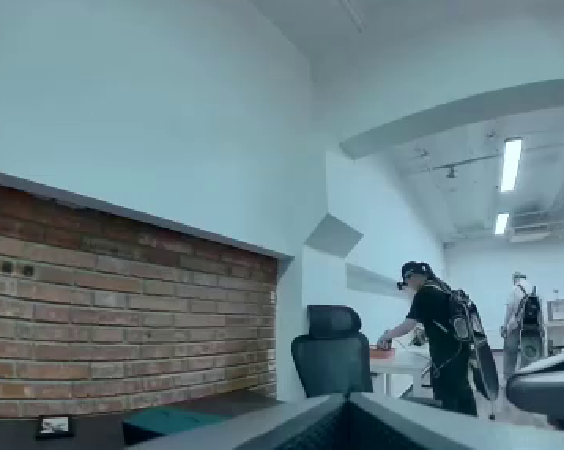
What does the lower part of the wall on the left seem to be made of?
It seems to be made of bricks.

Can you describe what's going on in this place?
This is a bright indoor workspace with pale walls, a stretch of exposed brick and long ceiling lights. On the right, someone in a cap and dark clothes with gear on their back is reaching over a white table, while another person with a pack stands farther back. An office chair with a headrest sits near the table.

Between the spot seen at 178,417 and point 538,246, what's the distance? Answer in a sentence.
My estimate is 559.8cm.

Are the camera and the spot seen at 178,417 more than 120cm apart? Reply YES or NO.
NO

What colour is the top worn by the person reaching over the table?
Black

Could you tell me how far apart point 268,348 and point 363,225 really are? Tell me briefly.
Roughly 87.7cm in a straight line.

